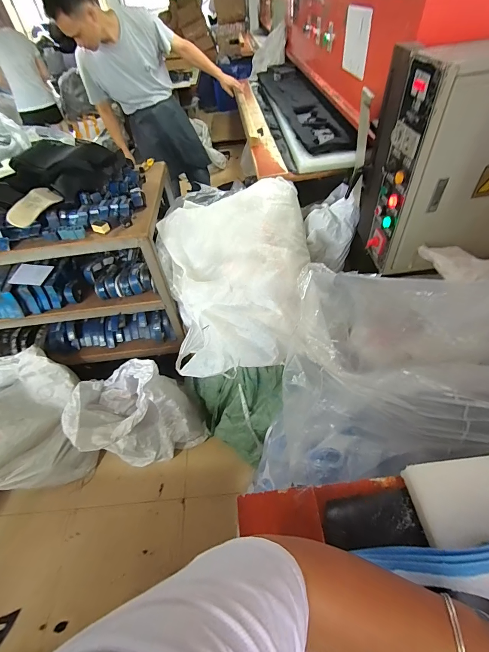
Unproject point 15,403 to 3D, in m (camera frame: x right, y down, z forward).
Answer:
(-0.979, 0.330, 1.310)

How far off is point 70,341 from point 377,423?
1.36m

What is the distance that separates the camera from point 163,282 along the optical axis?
1128 millimetres

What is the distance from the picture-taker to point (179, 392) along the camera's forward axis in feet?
4.08

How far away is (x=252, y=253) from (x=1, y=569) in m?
1.60

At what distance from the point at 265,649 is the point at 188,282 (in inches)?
35.33

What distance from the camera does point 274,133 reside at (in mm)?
1414

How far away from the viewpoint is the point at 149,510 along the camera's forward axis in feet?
4.48

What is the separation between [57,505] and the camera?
143.0 centimetres

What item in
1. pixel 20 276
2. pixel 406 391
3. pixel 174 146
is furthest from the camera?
pixel 174 146

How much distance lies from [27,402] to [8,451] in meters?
0.20

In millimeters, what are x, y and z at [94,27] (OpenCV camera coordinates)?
(-636, -1267, 1300)

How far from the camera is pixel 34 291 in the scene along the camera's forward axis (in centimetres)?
116.6

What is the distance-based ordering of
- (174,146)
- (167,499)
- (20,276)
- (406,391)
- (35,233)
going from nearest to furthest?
(406,391) → (35,233) → (20,276) → (167,499) → (174,146)

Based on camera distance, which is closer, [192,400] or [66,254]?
[66,254]

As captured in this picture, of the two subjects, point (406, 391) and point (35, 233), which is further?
point (35, 233)

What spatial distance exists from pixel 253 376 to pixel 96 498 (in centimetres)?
98.6

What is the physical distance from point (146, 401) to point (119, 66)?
160.6 centimetres

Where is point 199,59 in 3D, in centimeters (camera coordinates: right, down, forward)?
(-22.9, -135.0, 154.8)

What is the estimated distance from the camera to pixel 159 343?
1.44 meters

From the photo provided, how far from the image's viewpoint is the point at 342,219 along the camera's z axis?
3.722 feet

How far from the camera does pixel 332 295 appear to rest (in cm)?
82.5
